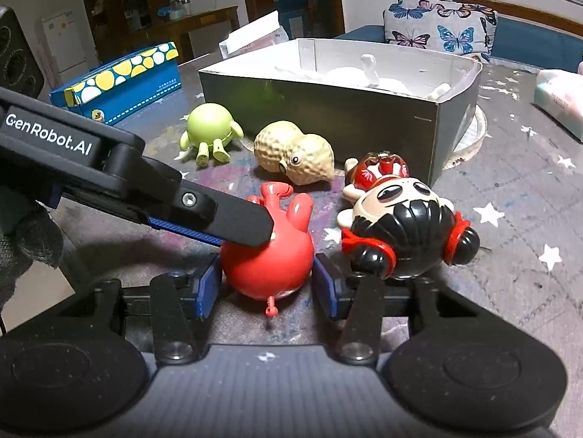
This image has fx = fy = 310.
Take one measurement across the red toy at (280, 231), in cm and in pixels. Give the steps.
Physical size: about 5.7 cm
Edge pixels: (246, 296), (301, 193)
Size in the image = sqrt((301 - 246)^2 + (296 - 193)^2) = 117 px
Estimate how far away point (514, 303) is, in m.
0.122
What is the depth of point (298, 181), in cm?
23.3
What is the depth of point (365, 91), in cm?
20.5
